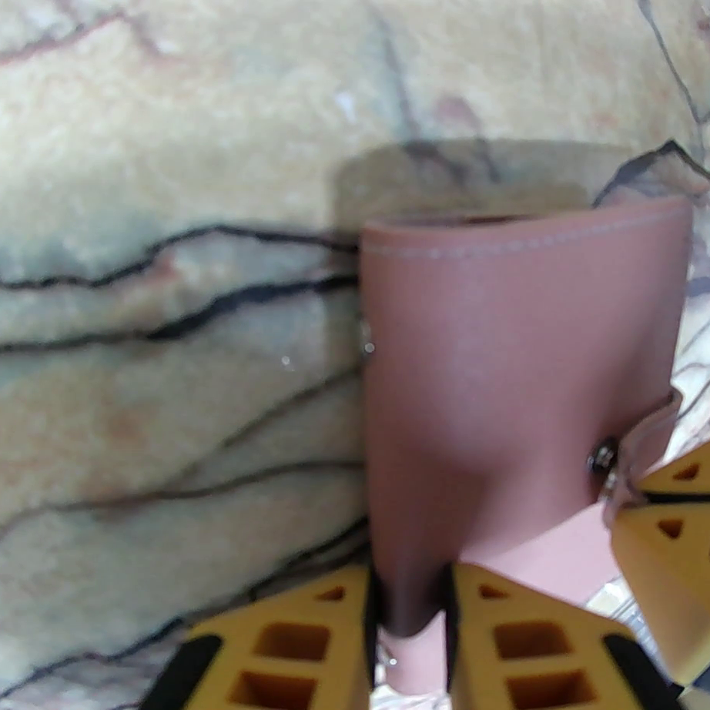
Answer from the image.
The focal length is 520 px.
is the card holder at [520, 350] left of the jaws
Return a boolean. false
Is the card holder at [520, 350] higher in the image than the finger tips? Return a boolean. true
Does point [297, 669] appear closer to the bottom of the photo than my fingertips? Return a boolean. true
